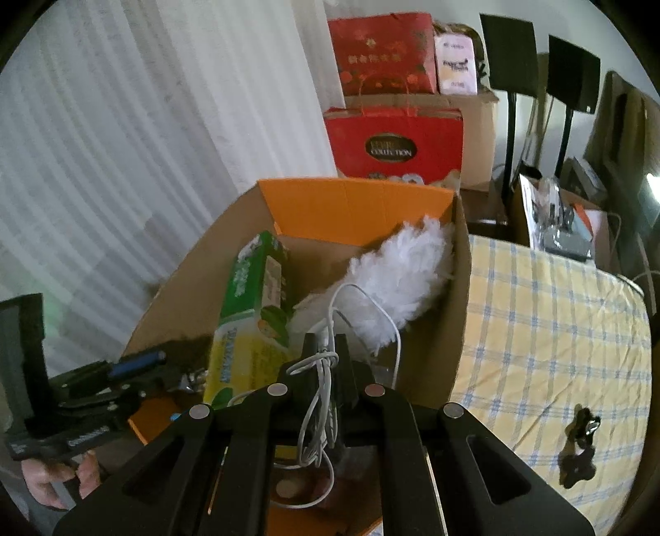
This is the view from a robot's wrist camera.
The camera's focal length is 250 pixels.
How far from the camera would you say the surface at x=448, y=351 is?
approximately 13.9 cm
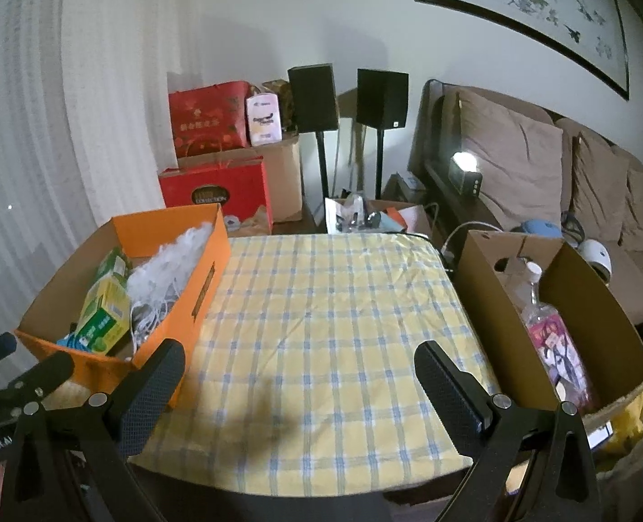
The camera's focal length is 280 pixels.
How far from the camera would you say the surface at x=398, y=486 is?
approximately 17.8 cm
